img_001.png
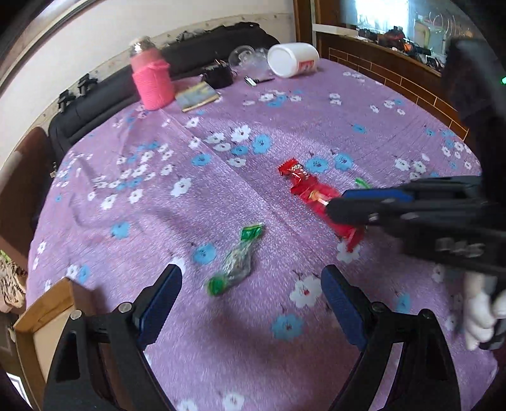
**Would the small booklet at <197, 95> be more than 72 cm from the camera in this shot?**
no

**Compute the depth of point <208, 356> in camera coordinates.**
~11.5 cm

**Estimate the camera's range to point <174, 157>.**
~23.9 cm

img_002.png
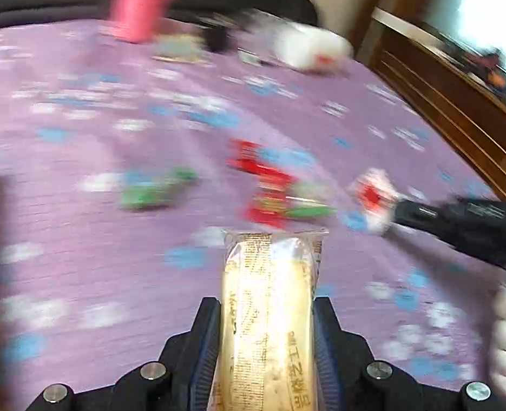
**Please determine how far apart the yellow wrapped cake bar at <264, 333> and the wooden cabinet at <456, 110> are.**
~117.6 cm

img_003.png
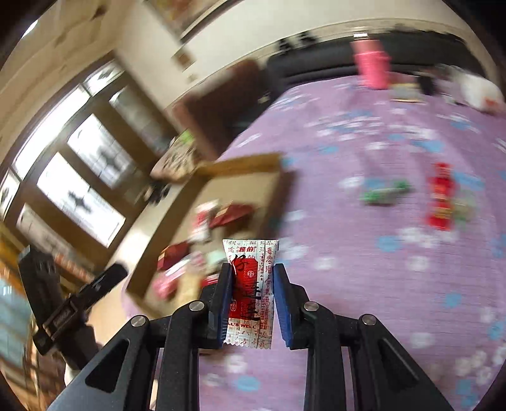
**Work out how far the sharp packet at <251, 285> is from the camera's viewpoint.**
~10.8 cm

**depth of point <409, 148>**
~20.8 cm

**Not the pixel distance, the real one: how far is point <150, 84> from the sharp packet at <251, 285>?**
~355.9 cm

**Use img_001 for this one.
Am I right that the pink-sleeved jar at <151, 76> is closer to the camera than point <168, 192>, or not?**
no

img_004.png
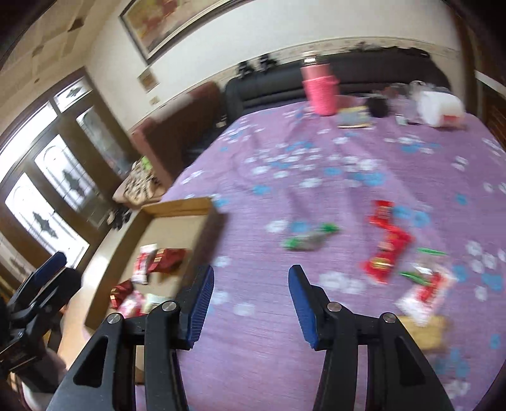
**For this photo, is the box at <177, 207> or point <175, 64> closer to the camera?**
the box at <177, 207>

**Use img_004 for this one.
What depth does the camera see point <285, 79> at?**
~114.5 cm

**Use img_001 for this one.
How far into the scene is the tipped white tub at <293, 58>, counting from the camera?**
~31.3 cm

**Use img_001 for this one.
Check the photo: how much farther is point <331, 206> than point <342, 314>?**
~5.0 cm

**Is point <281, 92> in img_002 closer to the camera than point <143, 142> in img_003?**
yes

